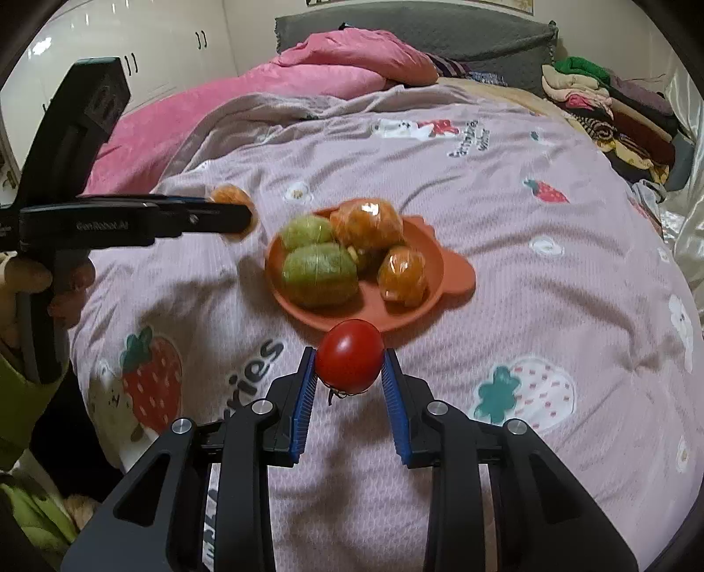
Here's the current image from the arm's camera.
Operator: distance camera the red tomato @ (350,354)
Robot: about 10.4 cm
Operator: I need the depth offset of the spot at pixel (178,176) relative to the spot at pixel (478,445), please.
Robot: about 27.0 cm
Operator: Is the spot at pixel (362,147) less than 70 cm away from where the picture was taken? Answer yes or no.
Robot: yes
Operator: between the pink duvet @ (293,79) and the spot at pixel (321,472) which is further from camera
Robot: the pink duvet @ (293,79)
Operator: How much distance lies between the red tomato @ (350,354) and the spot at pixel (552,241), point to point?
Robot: about 22.0 cm
